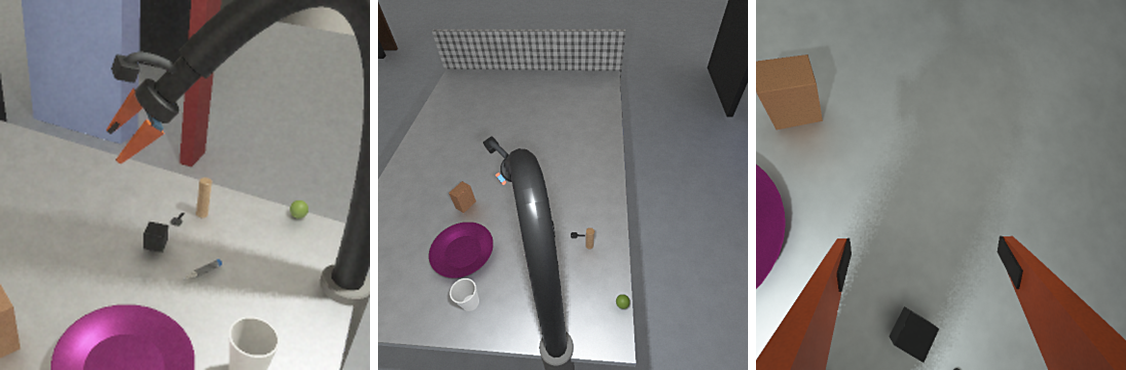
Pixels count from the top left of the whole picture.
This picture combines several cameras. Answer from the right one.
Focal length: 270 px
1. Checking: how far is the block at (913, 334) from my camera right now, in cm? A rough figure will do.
Roughly 31 cm
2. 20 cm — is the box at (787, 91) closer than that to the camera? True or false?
False
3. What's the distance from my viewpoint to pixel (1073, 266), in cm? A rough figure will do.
Roughly 45 cm
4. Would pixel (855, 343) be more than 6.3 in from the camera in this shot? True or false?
True
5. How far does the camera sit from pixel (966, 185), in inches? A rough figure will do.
Roughly 17 in
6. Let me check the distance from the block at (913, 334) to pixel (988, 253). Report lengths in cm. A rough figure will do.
Roughly 16 cm
